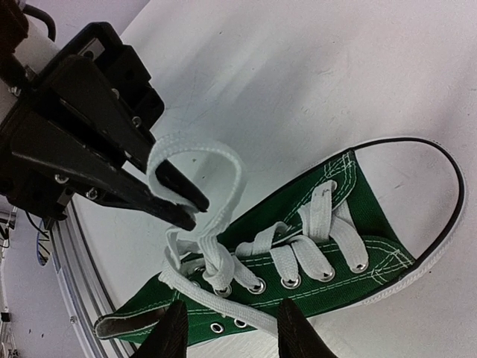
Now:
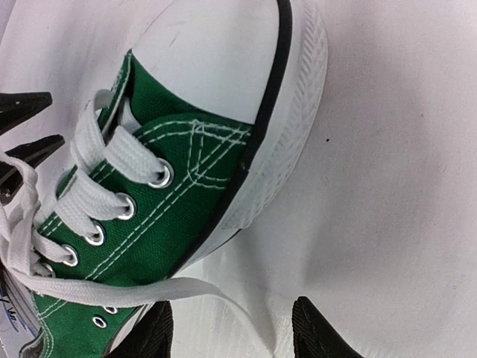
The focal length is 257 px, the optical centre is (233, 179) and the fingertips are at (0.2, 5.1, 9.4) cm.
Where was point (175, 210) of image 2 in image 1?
[350, 285]
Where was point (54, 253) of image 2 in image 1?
[245, 281]
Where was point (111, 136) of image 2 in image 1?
[334, 224]
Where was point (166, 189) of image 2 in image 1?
[356, 274]
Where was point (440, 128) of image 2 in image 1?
out of view
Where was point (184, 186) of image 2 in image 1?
[365, 275]
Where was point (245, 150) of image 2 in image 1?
[405, 271]
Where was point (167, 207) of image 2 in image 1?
[347, 283]
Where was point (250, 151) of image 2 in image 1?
[407, 272]
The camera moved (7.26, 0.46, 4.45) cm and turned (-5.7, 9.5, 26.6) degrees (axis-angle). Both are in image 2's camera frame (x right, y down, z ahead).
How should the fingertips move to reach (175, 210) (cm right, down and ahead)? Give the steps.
In image 1: (350, 285)
Lens distortion: too large to triangulate
Depth by eye ~ 7.8 cm
Right of the camera = (x - centre x) * depth / focal length = (175 - 233) * 7.8 / 257 = -1.8 cm
Down from the camera = (y - centre y) * depth / focal length = (210 - 179) * 7.8 / 257 = 0.9 cm
Offset = (right, down, depth) - fingertips = (-1.8, 0.9, 7.8) - (0.2, 5.1, 9.4) = (-2.0, -4.2, -1.6) cm
Would closing now pinch that exact spot? no
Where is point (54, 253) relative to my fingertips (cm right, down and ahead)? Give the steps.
In image 1: (245, 281)
Lens distortion: too large to triangulate
Depth by eye ~ 7.5 cm
Right of the camera ~ -6.5 cm
Down from the camera ~ 2.7 cm
Offset = (right, down, depth) - fingertips = (-6.5, 2.7, 7.5) - (0.2, 5.1, 9.4) = (-6.7, -2.4, -1.9) cm
Would closing now pinch that exact spot? no
